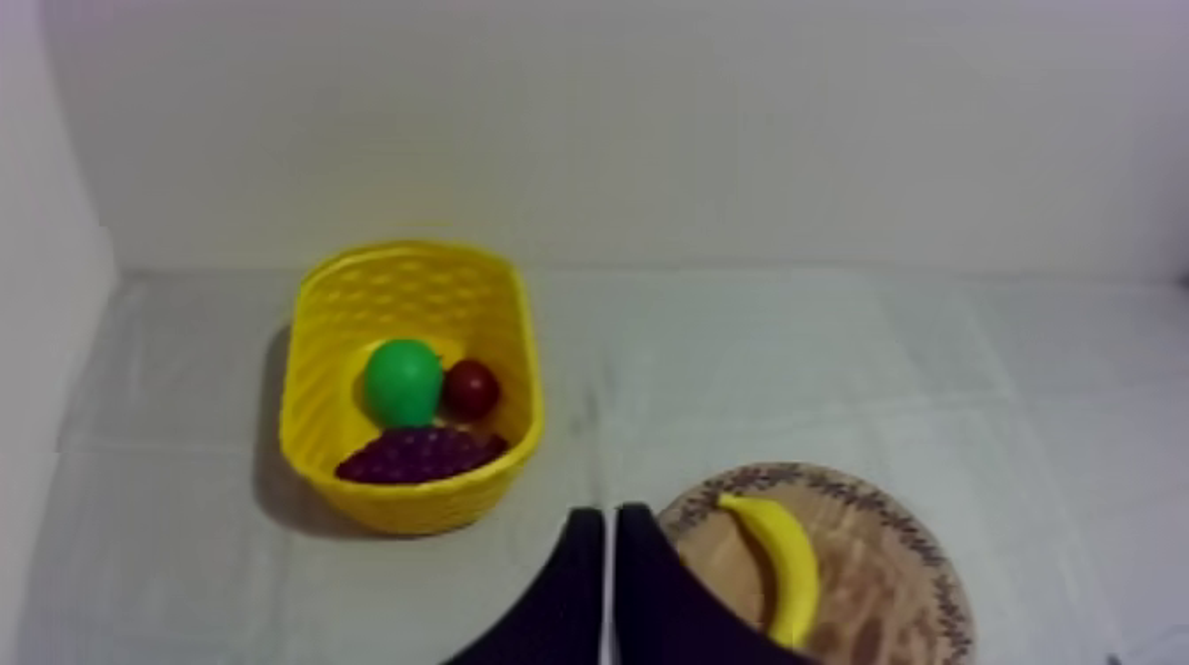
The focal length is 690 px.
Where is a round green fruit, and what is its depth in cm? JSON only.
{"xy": [402, 381], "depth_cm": 55.5}
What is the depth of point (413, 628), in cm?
48.1
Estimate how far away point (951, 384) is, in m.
0.696
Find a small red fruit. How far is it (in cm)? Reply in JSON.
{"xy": [471, 388], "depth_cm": 57.9}
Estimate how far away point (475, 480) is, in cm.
45.1
